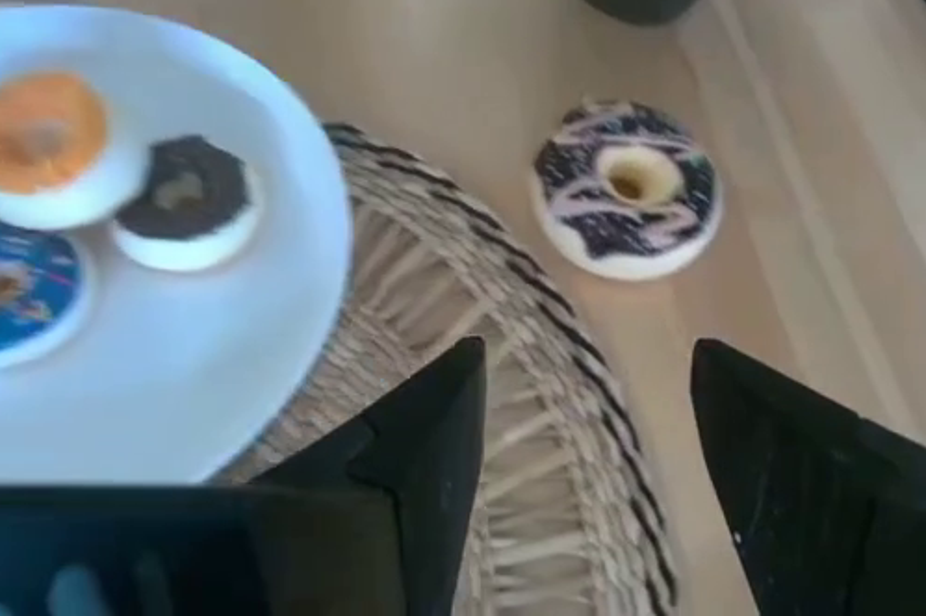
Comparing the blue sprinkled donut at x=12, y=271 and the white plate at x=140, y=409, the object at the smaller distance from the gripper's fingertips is the white plate.
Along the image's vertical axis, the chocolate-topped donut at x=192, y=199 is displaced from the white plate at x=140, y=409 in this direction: up.
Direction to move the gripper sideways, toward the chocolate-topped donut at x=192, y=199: left.
